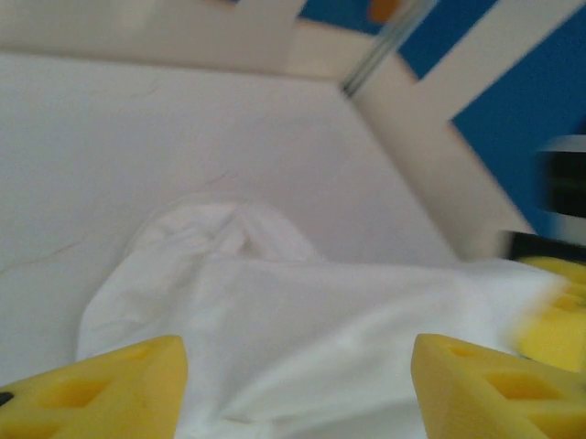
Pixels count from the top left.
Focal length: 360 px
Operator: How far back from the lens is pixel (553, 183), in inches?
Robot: About 8.2 inches from the camera.
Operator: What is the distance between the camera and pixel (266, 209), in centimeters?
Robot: I'd estimate 53.1 centimeters.
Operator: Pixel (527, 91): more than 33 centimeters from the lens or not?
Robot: yes
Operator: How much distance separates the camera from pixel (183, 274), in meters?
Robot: Depth: 0.412 meters.
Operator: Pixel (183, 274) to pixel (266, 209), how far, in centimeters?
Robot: Approximately 16.7 centimeters.
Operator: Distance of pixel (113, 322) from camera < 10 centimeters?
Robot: no
